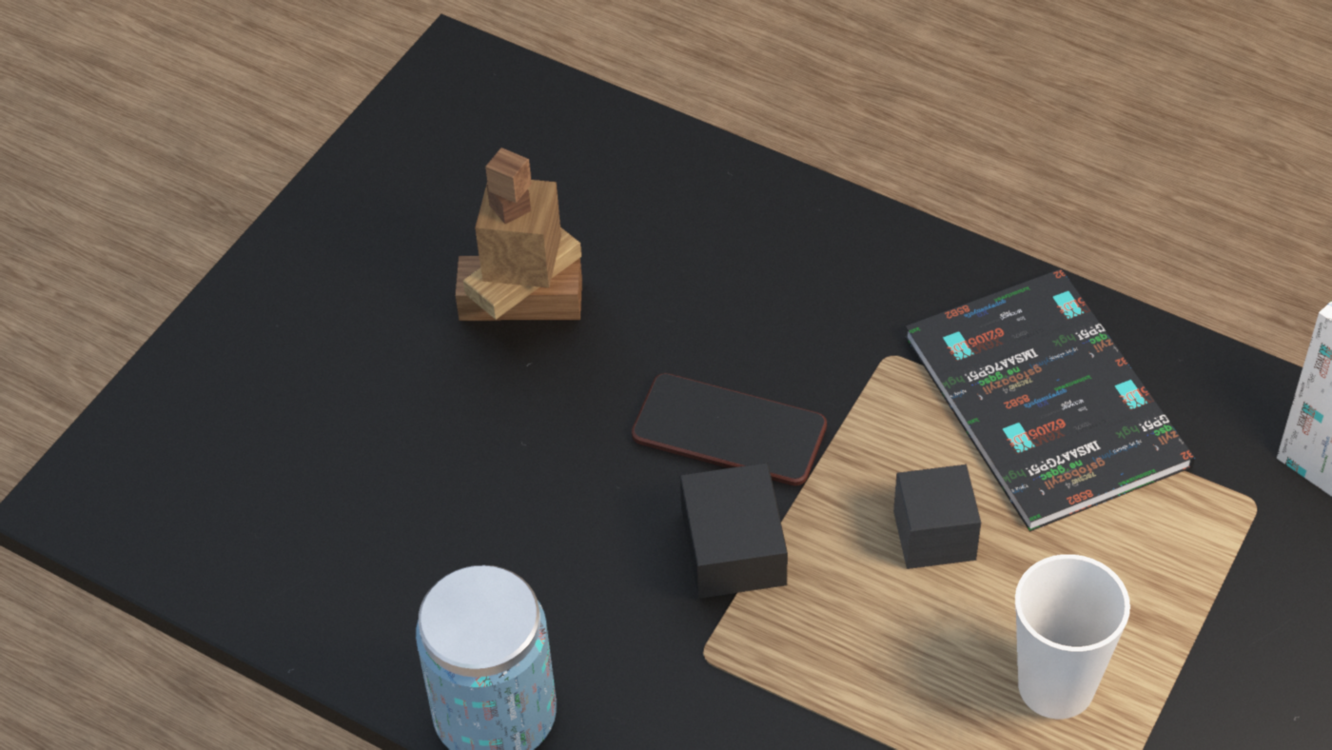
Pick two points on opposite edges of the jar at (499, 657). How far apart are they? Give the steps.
Actual size ≈ 8.6 cm
Edges: (421, 668), (549, 651)
Size in pixels = √((549 - 421)² + (668 - 651)²) = 129 px
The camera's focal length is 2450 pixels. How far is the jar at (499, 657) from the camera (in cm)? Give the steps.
Depth = focal length × actual size / size in pixels = 2450 × 8.6 / 129 = 163.3 cm
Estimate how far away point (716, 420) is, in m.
1.896
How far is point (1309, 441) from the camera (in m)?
1.825
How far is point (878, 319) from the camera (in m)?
1.962
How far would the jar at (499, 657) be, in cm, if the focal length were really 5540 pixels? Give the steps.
Depth = focal length × actual size / size in pixels = 5540 × 8.6 / 129 = 369.3 cm
